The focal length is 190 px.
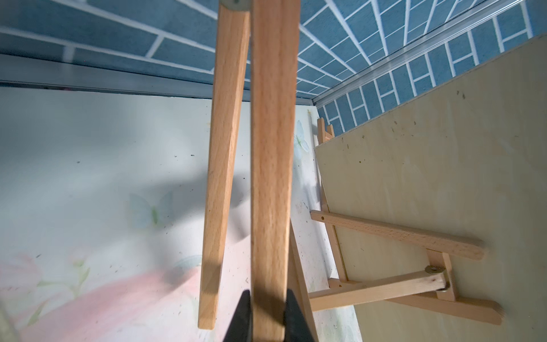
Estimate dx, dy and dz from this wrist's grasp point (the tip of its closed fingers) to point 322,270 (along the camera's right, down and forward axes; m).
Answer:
(0.127, 0.136, 0.342)

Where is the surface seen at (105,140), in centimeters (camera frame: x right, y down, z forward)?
(-14.9, -3.7, 17.6)

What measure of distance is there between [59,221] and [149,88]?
0.509 ft

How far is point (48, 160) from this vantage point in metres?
0.146

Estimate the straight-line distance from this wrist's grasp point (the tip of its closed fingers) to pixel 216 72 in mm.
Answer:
109

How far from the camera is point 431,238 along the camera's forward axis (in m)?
0.249

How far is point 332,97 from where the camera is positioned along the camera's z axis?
63.8cm

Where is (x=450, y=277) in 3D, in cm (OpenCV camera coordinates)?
(23.2, 11.1, 24.2)

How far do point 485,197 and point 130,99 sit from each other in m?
0.390

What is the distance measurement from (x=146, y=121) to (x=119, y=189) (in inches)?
2.97

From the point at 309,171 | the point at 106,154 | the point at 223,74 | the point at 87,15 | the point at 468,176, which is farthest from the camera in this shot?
the point at 309,171

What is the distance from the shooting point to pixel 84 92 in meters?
0.171

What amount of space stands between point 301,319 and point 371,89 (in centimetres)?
70.6

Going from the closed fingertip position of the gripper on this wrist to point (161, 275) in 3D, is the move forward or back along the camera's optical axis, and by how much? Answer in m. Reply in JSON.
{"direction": "forward", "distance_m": 0.093}

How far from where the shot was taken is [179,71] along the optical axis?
24.3 cm

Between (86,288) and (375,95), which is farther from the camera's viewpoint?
(375,95)

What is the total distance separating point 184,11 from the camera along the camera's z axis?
0.547 ft

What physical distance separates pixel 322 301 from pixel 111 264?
0.806 feet

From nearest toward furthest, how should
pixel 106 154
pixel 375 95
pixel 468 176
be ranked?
1. pixel 106 154
2. pixel 468 176
3. pixel 375 95

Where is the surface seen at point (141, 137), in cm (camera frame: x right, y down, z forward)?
(-13.1, -4.5, 20.0)

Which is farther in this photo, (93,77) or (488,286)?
(488,286)

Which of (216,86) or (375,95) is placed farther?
(375,95)

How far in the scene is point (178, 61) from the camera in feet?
0.732

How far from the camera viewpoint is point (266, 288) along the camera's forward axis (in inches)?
2.58

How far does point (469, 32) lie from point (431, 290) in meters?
0.600

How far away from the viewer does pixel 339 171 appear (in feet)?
1.223

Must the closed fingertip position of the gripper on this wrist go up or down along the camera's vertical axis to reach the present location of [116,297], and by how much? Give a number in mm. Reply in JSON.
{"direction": "down", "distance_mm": 39}
